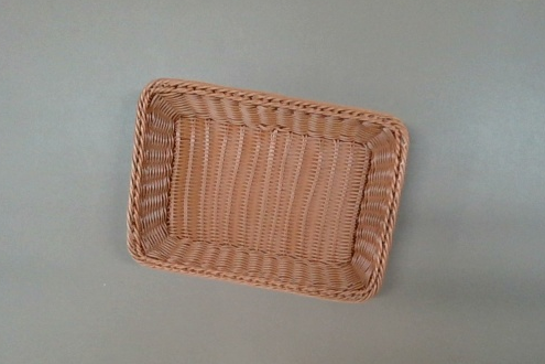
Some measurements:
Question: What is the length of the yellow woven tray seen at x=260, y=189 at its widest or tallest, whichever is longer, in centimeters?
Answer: 34.5 cm.

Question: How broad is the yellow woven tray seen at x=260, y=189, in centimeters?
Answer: 24.2 cm.

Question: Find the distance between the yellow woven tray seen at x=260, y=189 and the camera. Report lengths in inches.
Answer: 23.8 in.

